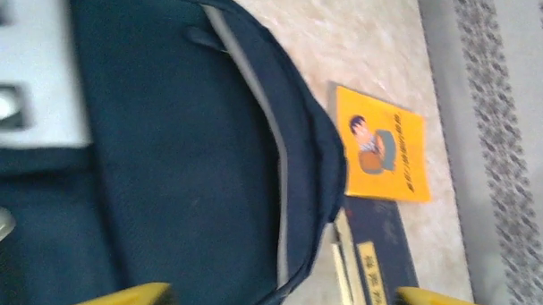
Should a person facing the camera turn right to look at the yellow book located at 380,149? Return JSON. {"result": "no"}
Swiping the yellow book located at 380,149 toward the gripper: left or right, from the camera's view? Return JSON. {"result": "left"}
From the viewpoint of someone looking back toward the camera, is the bag located at 180,182 on their right or left? Return JSON. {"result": "right"}
